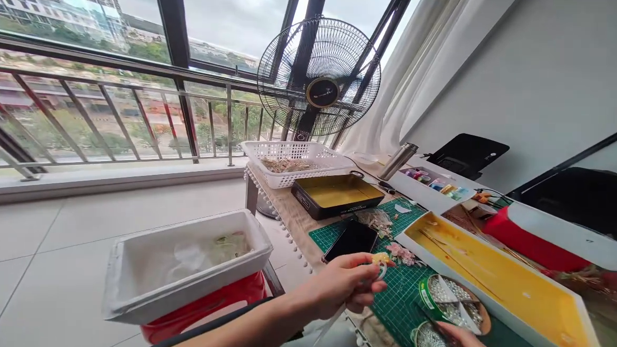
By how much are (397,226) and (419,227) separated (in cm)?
5.6

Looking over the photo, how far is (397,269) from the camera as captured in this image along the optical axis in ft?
1.10

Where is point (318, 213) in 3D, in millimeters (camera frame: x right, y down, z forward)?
(23, 128, 395)

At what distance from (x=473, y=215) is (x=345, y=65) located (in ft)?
5.61

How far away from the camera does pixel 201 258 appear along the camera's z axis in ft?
1.29

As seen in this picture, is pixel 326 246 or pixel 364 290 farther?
pixel 326 246

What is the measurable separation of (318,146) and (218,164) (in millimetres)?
1177

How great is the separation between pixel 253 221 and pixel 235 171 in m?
0.85

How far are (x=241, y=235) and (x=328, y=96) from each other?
1.08m

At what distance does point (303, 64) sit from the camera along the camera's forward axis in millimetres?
1377

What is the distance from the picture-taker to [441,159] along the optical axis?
1991 mm

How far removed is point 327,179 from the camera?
0.63 metres

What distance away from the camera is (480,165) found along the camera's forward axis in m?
1.74

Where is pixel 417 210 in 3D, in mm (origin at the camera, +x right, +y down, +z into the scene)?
(373, 171, 562)

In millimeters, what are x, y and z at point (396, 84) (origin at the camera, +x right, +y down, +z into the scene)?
(876, -1166, 1706)

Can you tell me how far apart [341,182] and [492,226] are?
1.783 feet

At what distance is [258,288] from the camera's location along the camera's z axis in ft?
1.82

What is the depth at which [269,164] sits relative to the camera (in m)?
0.61

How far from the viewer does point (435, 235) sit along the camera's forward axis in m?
0.46
